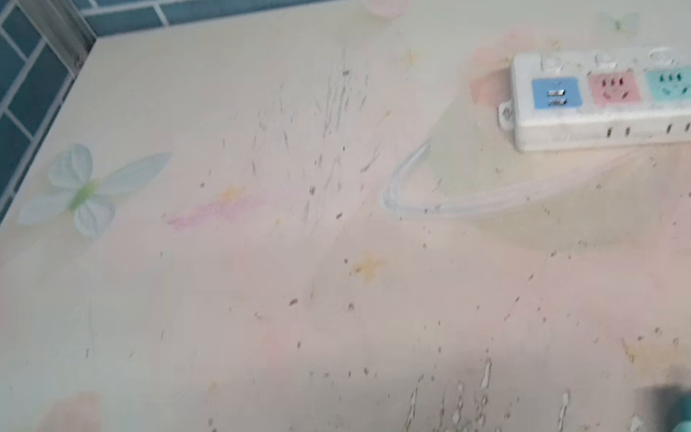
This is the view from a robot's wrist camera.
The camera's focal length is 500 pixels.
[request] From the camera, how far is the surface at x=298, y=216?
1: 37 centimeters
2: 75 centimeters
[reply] 1
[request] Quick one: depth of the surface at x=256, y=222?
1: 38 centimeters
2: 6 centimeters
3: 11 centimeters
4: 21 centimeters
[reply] 1
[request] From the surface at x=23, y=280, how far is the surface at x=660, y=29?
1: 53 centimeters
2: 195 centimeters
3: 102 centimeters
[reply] 1
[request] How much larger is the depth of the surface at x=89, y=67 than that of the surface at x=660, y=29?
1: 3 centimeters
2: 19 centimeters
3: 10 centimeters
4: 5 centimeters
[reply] 2
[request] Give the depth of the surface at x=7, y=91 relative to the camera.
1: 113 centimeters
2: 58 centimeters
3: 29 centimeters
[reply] 2
